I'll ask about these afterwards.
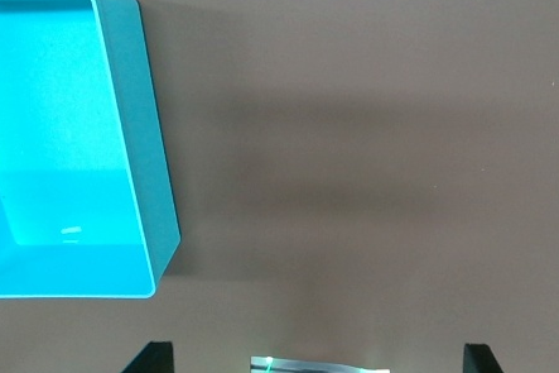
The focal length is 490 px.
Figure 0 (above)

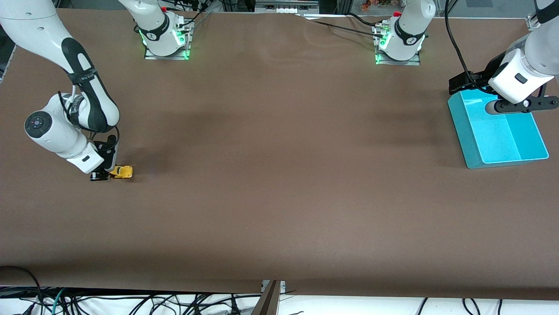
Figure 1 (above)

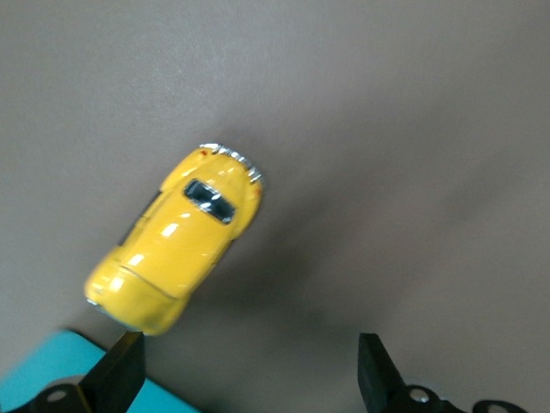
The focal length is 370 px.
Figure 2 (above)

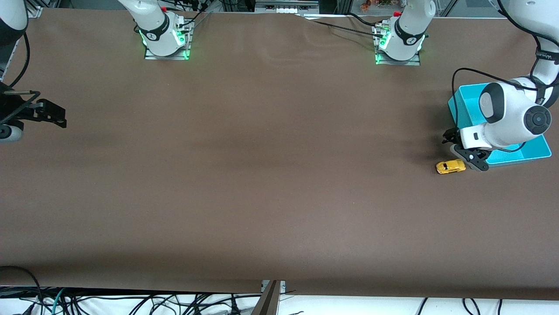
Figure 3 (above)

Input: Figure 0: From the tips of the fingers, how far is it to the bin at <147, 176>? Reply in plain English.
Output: The bin at <147, 176> is located 16.2 in from the end effector's fingertips.
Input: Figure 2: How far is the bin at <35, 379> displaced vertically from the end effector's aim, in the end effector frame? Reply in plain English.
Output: For the arm to point straight at the bin at <35, 379>, its up/down shift in the gripper's own frame is 0.4 in down.
